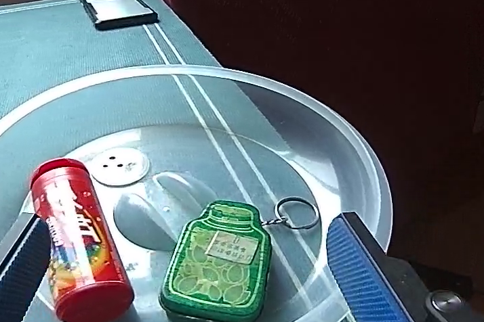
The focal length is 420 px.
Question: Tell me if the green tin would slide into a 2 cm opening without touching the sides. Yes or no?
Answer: no

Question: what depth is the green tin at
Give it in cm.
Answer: around 17.0 cm

